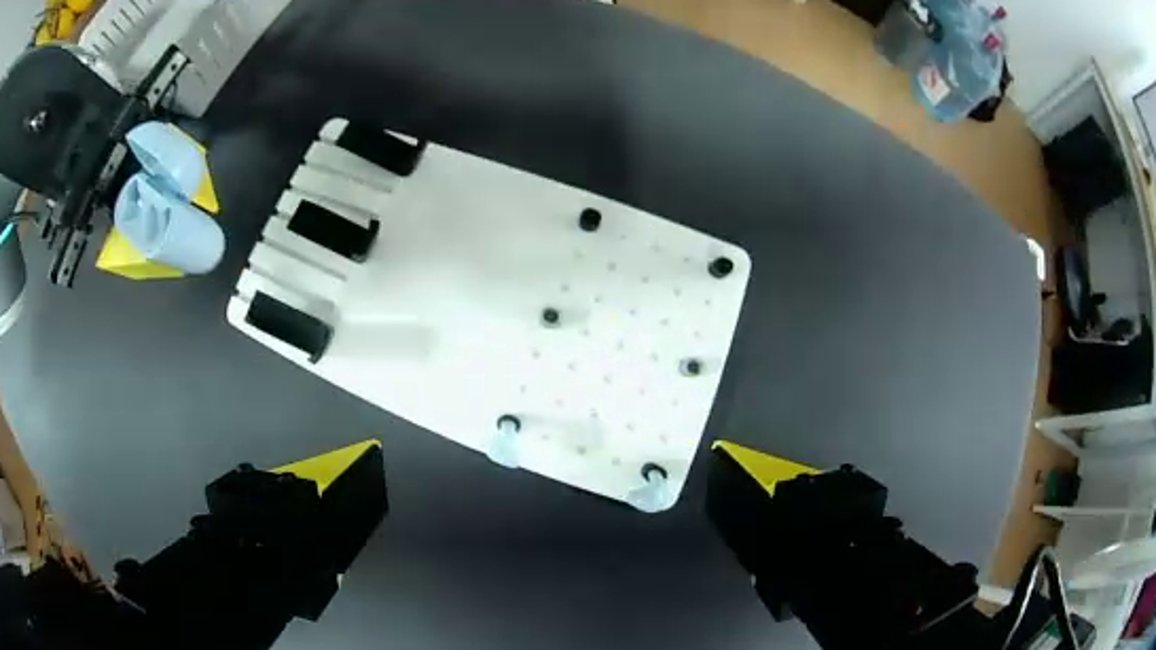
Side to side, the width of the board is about 157 mm.
